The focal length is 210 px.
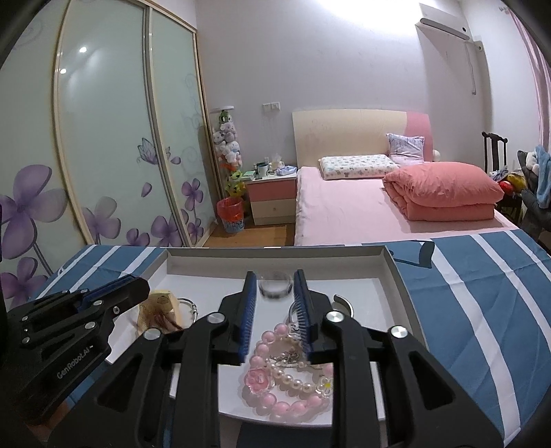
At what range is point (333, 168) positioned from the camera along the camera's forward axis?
5.290 ft

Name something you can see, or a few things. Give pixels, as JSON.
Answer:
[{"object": "pink bead bracelets", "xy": [286, 379]}, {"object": "striped cloth", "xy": [482, 293]}]

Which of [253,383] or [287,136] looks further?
[287,136]

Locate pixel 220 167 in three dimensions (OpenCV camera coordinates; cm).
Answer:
(-55.7, -57.2, 206.3)

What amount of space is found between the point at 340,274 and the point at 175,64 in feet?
6.716

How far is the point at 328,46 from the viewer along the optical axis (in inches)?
59.04

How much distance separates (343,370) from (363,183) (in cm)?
158.7

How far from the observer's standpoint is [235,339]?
7.0 cm

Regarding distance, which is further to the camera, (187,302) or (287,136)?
(287,136)

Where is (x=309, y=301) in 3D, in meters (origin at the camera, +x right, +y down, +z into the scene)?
(0.015, 0.034, 0.089)

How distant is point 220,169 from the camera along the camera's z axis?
6.815 ft

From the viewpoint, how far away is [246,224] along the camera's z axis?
2113mm

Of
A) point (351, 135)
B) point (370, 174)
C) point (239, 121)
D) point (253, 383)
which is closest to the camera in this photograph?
point (253, 383)

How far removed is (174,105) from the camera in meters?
1.405

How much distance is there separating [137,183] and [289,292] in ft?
4.186

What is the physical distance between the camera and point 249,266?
285mm

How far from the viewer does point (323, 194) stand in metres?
1.377

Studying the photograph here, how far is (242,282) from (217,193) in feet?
6.883
